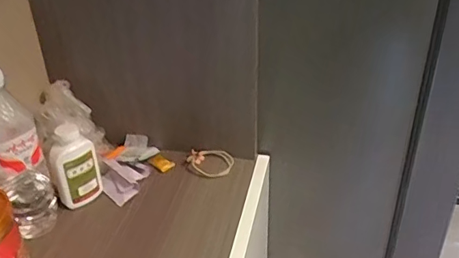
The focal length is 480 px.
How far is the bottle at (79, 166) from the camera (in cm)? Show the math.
Opposite edges: (64, 123), (82, 206)
Physical size ≈ 11.7 cm
Size in the image = √((82 − 64)² + (206 − 123)²) = 85 px
Distance from the camera = focal length × physical size ÷ size in the image = 480 × 11.7 ÷ 85 = 66.1 cm
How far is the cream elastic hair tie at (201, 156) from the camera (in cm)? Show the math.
Opposite edges: (185, 160), (234, 163)
Physical size ≈ 7.6 cm
Size in the image = √((234 − 185)² + (163 − 160)²) = 49 px
Distance from the camera = focal length × physical size ÷ size in the image = 480 × 7.6 ÷ 49 = 74.4 cm
